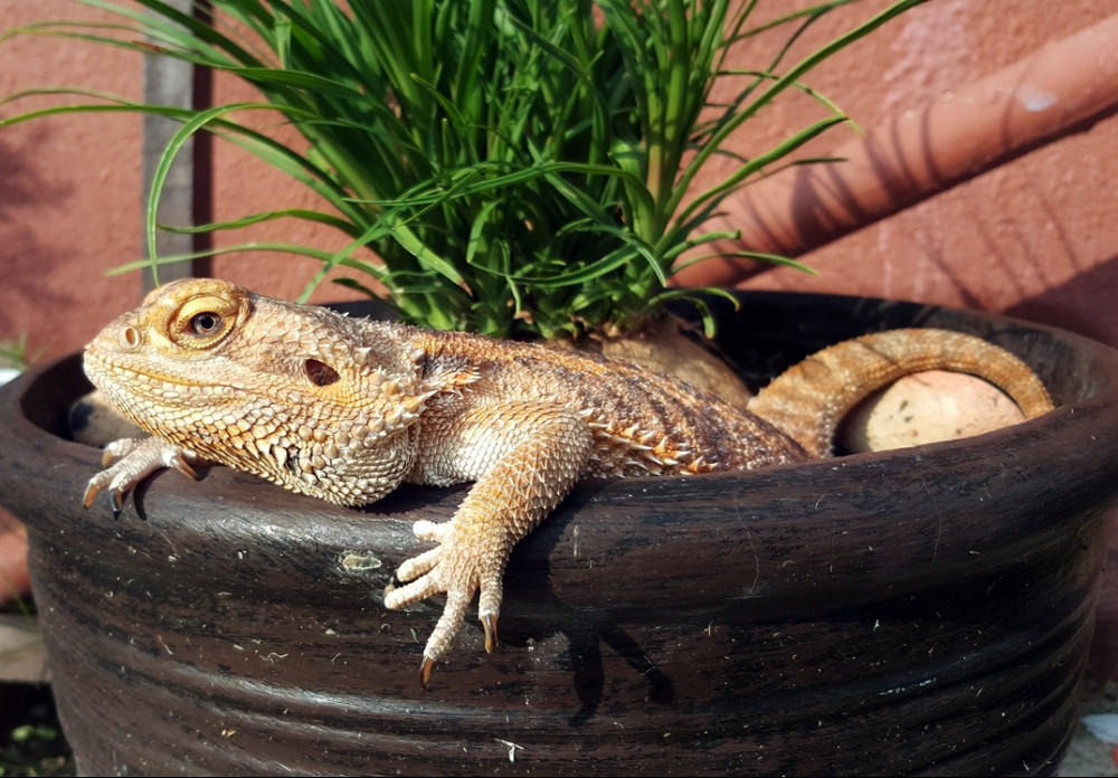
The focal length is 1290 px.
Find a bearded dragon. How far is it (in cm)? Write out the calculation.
Position in the image: (460, 419)
Endpoints: (91, 379), (1050, 406)
Size in the image = sqrt((1050 - 91)^2 + (406 - 379)^2) = 959 px
True size ≈ 16.5 cm
Distance = focal length * true size / size in the image = 1290 * 16.5 / 959 = 22.2 cm
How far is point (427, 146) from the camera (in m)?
0.271
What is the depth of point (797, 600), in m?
0.210
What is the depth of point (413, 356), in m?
0.234
